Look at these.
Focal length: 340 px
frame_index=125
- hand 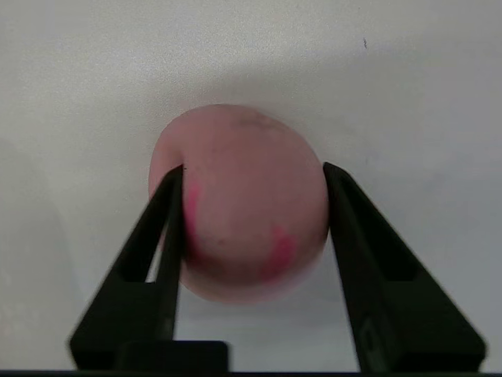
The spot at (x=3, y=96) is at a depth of 180 mm.
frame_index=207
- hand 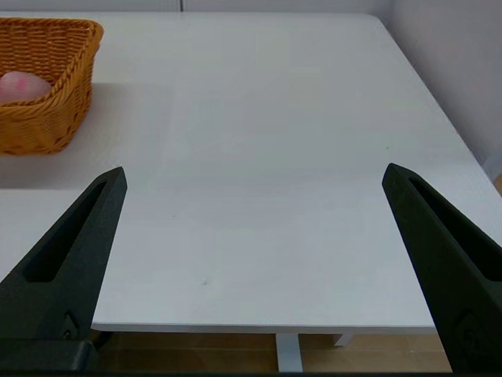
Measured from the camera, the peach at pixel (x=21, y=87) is 383 mm away.
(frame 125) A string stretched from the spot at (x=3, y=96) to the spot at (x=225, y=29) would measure 131 mm.
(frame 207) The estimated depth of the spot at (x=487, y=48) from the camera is 438 mm.
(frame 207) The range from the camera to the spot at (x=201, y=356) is 836 mm.
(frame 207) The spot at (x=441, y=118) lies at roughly 470 mm from the camera.
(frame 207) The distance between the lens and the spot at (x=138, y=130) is 419 mm.
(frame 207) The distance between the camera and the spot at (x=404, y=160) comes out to 408 mm.
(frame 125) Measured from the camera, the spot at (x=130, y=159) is 193 mm away.
